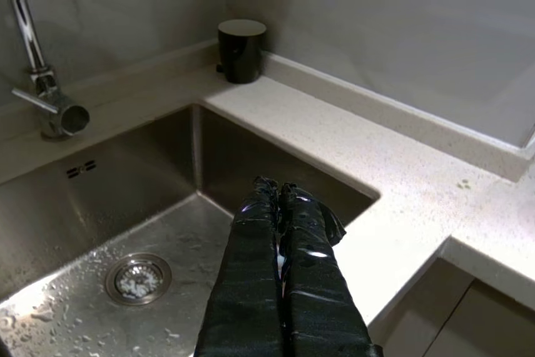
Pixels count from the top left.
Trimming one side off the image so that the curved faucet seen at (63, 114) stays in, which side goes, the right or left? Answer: right
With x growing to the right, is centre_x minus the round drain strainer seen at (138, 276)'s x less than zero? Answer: no
